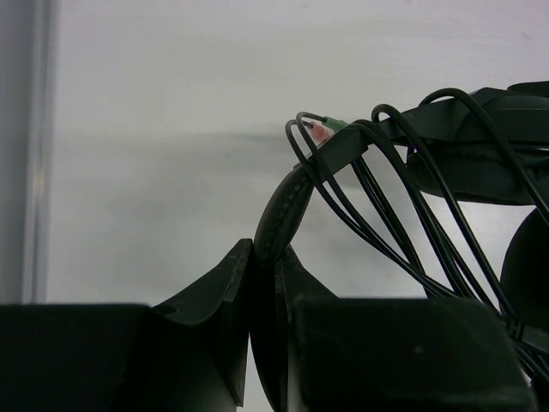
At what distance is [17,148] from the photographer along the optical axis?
0.319 metres

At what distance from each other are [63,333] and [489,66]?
35.3 centimetres

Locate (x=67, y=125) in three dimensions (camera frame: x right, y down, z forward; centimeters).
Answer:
(-18.8, -7.3, 30.4)

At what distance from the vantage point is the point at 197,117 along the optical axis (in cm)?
29.8

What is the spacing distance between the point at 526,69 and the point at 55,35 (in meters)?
0.419

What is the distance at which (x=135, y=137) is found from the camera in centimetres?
30.1

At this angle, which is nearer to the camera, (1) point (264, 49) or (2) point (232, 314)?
(2) point (232, 314)

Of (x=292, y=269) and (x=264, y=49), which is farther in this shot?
(x=264, y=49)

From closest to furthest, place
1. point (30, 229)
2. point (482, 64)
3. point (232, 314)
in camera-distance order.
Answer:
point (232, 314) < point (482, 64) < point (30, 229)

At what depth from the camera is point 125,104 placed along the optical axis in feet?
0.987

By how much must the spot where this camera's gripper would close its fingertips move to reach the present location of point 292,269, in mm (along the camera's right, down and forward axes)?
(12, 4, -43)

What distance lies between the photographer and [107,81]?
0.301 metres

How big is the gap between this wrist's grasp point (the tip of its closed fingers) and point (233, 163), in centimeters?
16.0

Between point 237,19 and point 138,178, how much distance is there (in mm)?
166

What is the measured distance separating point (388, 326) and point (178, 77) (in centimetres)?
31.0

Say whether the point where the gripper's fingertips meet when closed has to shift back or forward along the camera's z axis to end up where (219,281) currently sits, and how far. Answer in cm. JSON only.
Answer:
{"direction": "back", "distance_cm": 5.2}

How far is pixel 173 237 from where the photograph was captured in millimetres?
301

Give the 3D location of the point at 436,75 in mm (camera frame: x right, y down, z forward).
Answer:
(141, -113, 287)

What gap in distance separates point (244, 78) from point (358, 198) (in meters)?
0.145

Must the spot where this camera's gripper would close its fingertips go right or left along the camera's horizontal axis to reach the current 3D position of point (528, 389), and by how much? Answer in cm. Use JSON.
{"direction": "right", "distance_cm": 2.9}

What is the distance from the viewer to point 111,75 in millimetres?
301

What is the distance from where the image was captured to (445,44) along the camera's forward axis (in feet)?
0.940

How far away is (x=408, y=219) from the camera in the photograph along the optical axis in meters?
0.292

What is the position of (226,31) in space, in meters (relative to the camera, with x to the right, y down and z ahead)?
(-0.041, -0.155, 0.296)

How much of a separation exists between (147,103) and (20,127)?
0.132 meters

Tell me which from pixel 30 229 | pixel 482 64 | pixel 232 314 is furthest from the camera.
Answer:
pixel 30 229

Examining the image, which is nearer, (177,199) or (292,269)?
(292,269)
